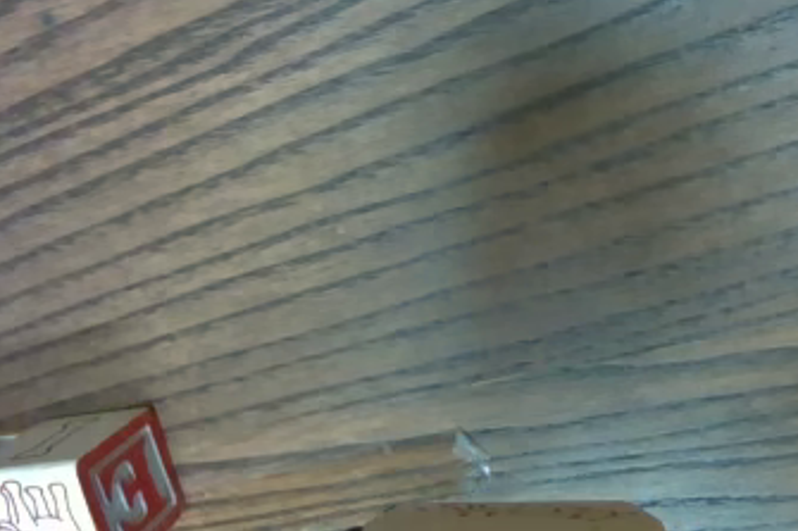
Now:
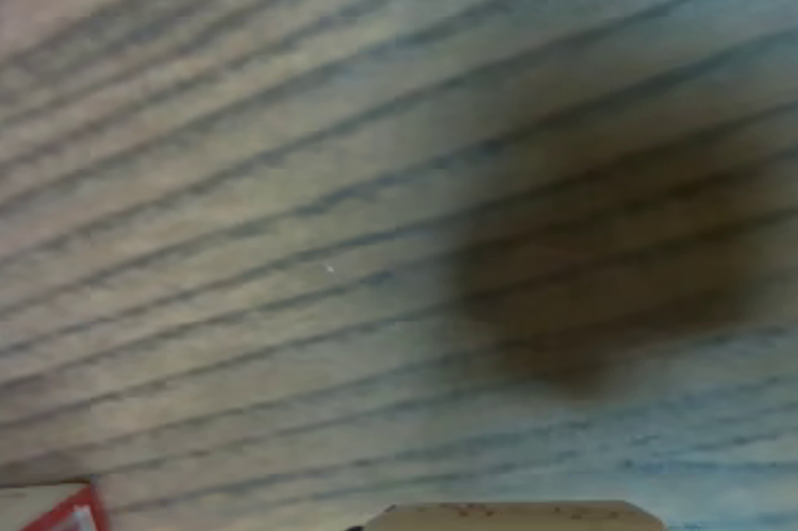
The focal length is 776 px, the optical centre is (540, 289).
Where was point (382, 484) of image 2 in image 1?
[384, 395]
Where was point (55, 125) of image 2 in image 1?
[121, 126]
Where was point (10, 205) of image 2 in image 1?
[83, 190]
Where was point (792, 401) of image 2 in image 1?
[685, 317]
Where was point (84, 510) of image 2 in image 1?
[146, 428]
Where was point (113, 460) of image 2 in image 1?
[168, 388]
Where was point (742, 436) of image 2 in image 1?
[650, 345]
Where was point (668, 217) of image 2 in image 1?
[590, 185]
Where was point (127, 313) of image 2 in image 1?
[179, 271]
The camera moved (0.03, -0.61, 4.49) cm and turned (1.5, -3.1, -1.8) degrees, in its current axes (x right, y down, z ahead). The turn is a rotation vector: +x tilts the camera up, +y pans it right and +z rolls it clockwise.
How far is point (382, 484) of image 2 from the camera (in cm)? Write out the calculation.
Same point in image 1: (384, 395)
Lens distortion: small
Corrected for the turn = (384, 395) rotated by (-1.5, 3.1, 1.8) degrees = (423, 410)
Parallax in y = 410 - 484 = -74 px
Pixels from centre = 410 - 289 = 121 px
Depth = (focal length * move down - pixels from centre * move ahead) / parallax = (776 * (-0.61) - 121 * 4.49) / (-74) = (-473.36 - 543.29) / (-74) = -1016.65 / (-74) = 13.7 cm
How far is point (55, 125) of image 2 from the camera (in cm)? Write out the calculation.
Same point in image 1: (121, 126)
Lens distortion: small
Corrected for the turn = (121, 126) rotated by (-1.5, 3.1, 1.8) degrees = (181, 139)
Parallax in x = 181 - 55 = 126 px
Pixels from centre = 181 - 540 = -359 px
Depth = (focal length * move right - pixels from centre * move ahead) / parallax = (776 * 0.03 - (-359) * 4.49) / 126 = (23.28 - (-1611.91)) / 126 = 1635.19 / 126 = 13.0 cm
